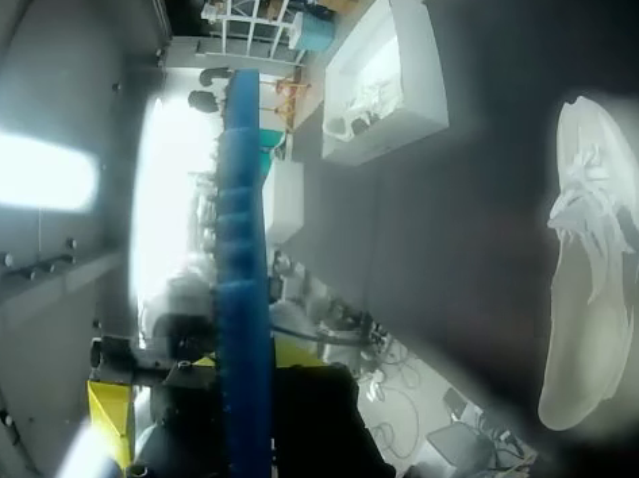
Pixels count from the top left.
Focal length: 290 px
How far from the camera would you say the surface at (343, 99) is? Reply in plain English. From the viewpoint of this photo, the surface at (343, 99) is 27 in away.
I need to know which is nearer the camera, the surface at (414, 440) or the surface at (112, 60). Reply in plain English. Out of the surface at (414, 440) and the surface at (112, 60), closest to the camera is the surface at (414, 440).
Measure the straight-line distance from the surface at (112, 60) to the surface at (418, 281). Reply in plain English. The estimated distance from the surface at (418, 281) to the surface at (112, 60) is 176 in.
